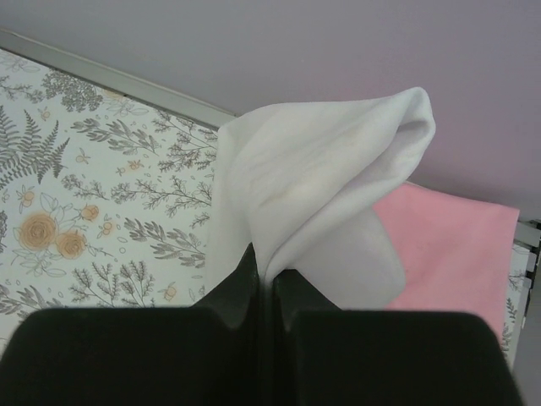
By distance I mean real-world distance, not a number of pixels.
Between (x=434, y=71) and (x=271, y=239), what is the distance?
0.613 feet

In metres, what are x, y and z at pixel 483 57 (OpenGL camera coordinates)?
(0.130, 0.091, -0.201)

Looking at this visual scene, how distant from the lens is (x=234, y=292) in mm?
90

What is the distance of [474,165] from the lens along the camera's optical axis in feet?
1.030

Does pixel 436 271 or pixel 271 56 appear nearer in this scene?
pixel 271 56

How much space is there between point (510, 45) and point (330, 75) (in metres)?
0.121

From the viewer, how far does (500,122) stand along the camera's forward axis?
247 mm

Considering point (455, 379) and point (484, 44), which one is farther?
point (484, 44)

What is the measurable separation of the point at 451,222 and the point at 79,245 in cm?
39.4

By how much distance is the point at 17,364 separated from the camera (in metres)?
0.031

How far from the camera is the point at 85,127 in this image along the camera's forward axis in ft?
1.265

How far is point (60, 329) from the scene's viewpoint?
0.033 meters

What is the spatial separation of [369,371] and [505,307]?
1.256 feet

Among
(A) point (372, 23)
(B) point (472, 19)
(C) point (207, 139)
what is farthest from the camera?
(C) point (207, 139)

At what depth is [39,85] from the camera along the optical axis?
0.398m

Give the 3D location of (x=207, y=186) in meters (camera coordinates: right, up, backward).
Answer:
(-0.070, 0.022, -0.370)

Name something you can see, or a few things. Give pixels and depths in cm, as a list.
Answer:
- pale pink t-shirt [448, 254]: 33.6 cm

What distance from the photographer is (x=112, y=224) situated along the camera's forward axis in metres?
0.358
